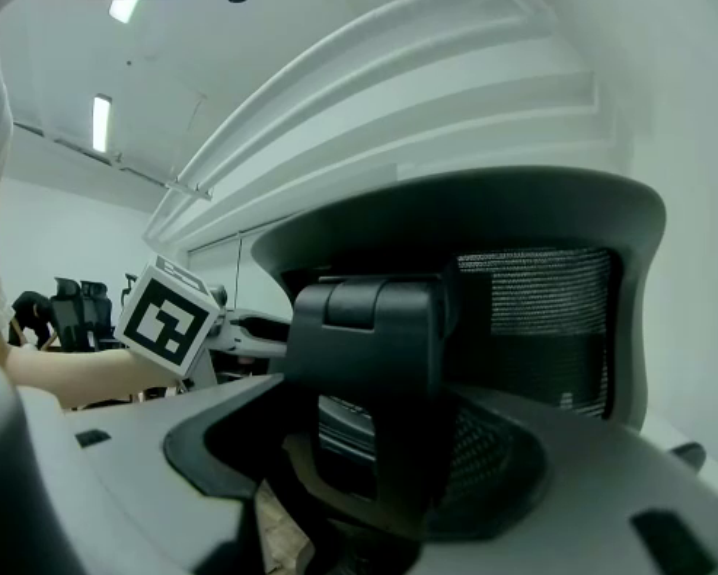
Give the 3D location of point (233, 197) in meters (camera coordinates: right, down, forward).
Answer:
(-1.082, -0.777, 1.643)

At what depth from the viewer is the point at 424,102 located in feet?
2.54

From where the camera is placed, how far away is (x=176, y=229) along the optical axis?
2369 mm

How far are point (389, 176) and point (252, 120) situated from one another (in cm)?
82.6

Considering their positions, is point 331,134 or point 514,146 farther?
point 331,134

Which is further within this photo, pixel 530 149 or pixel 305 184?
pixel 305 184

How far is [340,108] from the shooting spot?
876 millimetres

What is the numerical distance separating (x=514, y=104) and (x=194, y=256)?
3752 millimetres

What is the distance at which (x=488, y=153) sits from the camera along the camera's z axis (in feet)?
2.53

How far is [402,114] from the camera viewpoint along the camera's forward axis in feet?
2.78

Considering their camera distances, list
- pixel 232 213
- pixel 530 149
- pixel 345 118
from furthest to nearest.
pixel 232 213
pixel 345 118
pixel 530 149

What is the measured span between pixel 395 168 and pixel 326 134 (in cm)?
42.9

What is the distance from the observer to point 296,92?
30.74 inches

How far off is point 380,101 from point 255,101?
58.4cm

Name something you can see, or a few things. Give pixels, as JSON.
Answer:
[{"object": "black chair bracket", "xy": [375, 374]}]

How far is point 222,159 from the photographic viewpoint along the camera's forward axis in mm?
1265

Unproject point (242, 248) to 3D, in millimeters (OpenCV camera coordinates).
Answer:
(-1155, -384, 1990)

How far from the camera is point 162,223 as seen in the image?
7.304 feet
